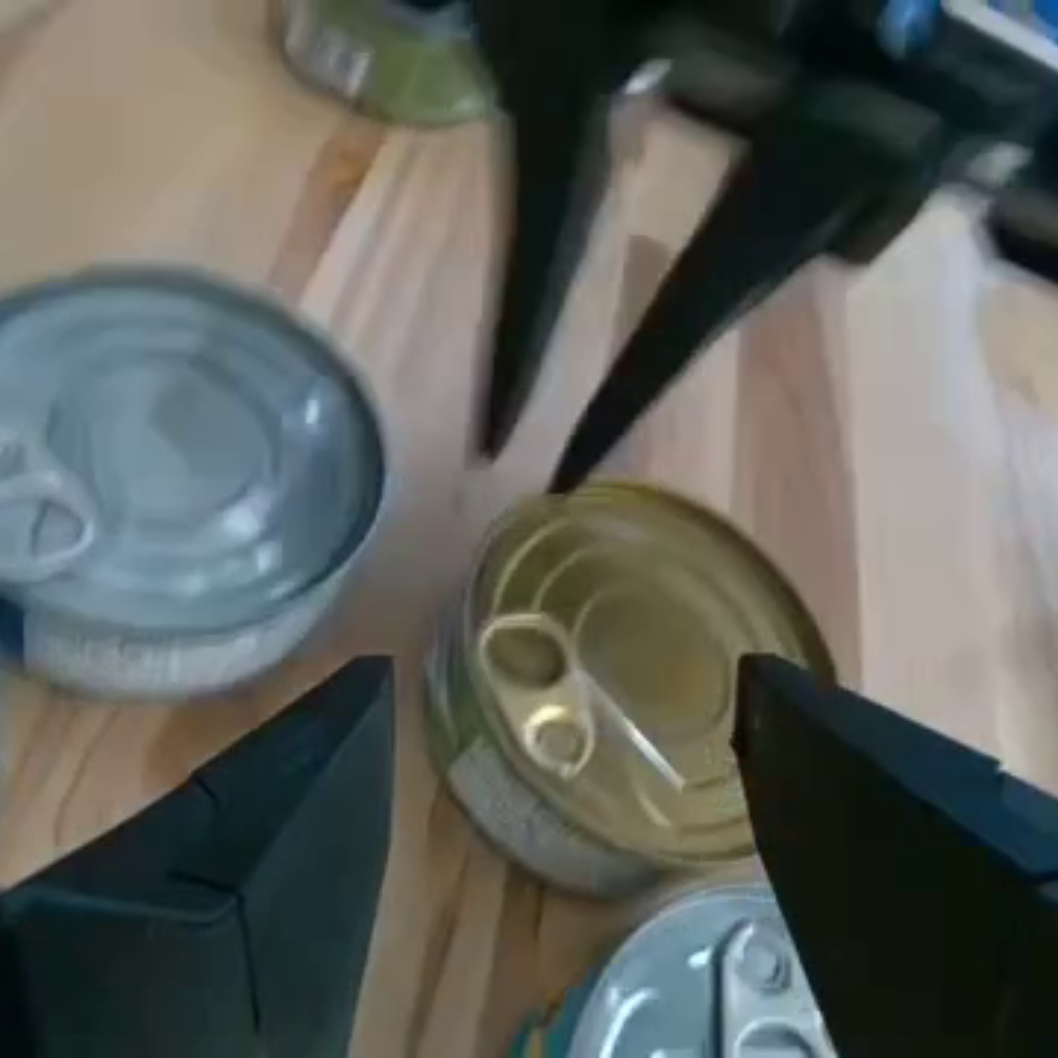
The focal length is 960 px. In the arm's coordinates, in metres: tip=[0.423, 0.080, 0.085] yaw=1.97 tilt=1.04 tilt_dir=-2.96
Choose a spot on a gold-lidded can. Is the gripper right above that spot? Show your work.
Gold-lidded can: pixel (633, 662)
Where the gripper would land: (380, 906)
Gap right in the picture: about 0.041 m
Gap up in the picture: about 0.043 m
Picture right, in the arm's axes = (cos(yaw), sin(yaw)) = (cos(1.97), sin(1.97)) = (-0.389, 0.921)
Picture up, in the arm's axes = (-sin(yaw), cos(yaw)) = (-0.921, -0.389)
Move = gap right * picture right + gap up * picture up = 0.041 * (-0.389, 0.921) + 0.043 * (-0.921, -0.389) = (-0.056, 0.021) m
New position = tip + move = (0.423, 0.080) + (-0.056, 0.021) = (0.367, 0.101) m
Length of the move = sqrt((-0.056)^2 + 0.021^2) = 0.060 m
Lined up (within 0.02 m)? 0.060 >= 0.02, so no
